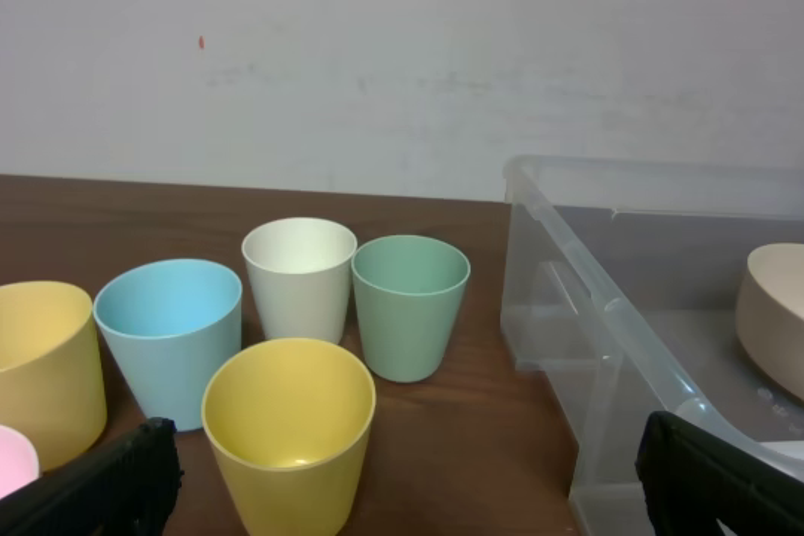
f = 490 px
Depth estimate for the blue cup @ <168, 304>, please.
Around 301 mm
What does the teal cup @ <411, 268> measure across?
Around 68 mm
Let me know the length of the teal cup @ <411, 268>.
Around 100 mm
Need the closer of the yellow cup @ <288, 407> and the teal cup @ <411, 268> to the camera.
The yellow cup
